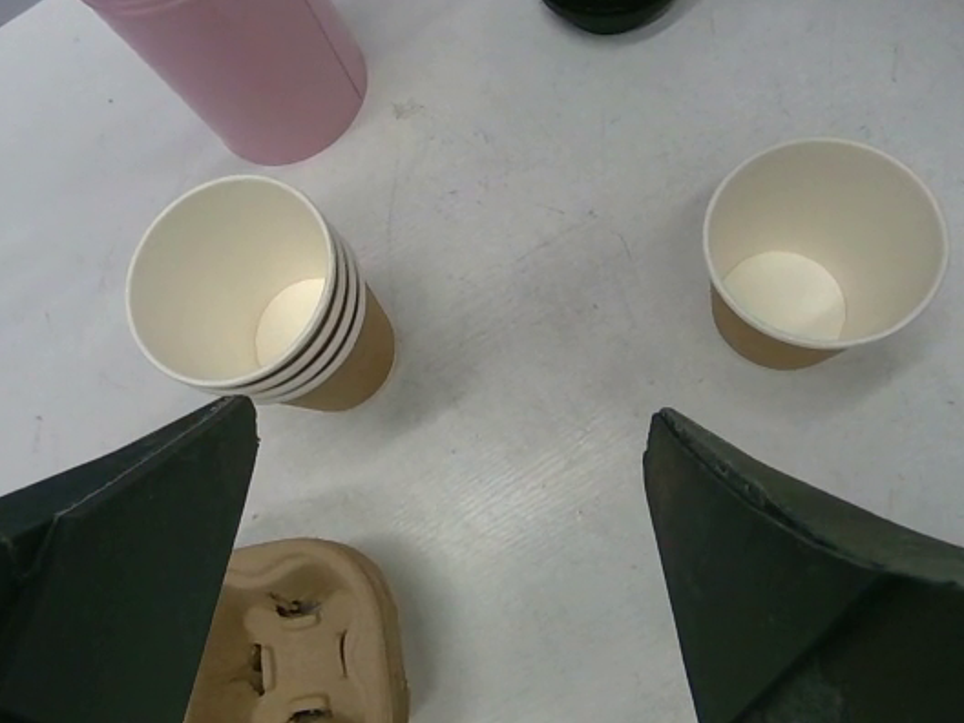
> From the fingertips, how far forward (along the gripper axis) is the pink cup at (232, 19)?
0.24 meters.
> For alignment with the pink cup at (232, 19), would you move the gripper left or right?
Left.
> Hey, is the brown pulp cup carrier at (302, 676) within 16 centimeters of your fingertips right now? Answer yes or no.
No.
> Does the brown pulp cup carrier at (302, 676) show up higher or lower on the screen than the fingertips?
Lower.
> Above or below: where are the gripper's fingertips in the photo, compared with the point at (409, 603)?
Above.
